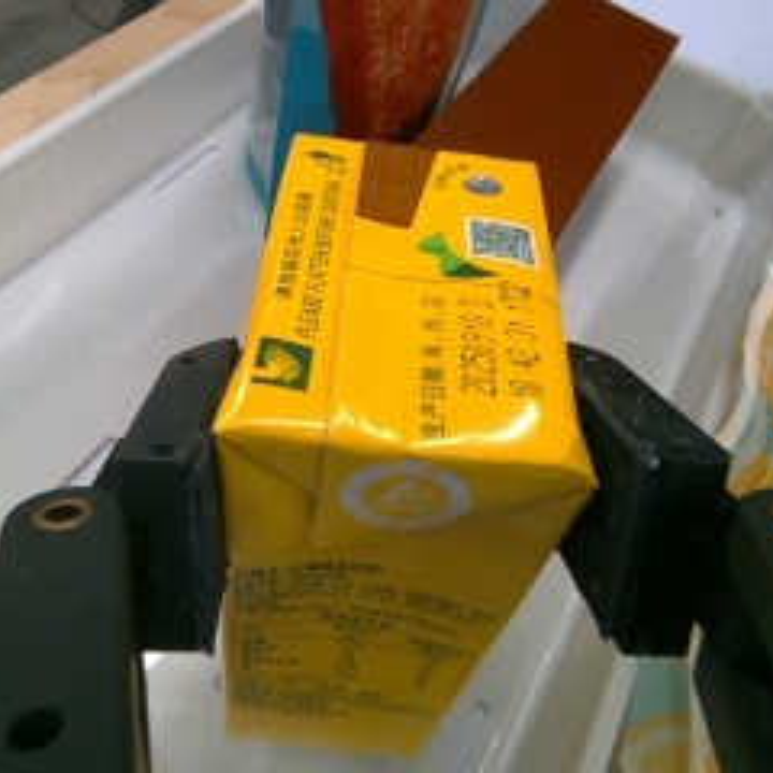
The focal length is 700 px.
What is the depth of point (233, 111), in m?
0.28
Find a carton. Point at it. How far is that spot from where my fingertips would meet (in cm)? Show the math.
Where the fingertips would meet: at (378, 399), depth ~ 11.2 cm
Carton: at (407, 478), depth ~ 7.2 cm
Forward = object depth - fingertip depth = 7.2 - 11.2 = -4.0 cm
Right of the fingertips ~ 0.0 cm
Down from the fingertips ~ 0.7 cm
Total distance = sqrt(forward**2 + right**2 + down**2) = sqrt((-4.0)**2 + 0.0**2 + 0.7**2) = 4.1 cm
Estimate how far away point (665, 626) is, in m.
0.08
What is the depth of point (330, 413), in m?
0.07
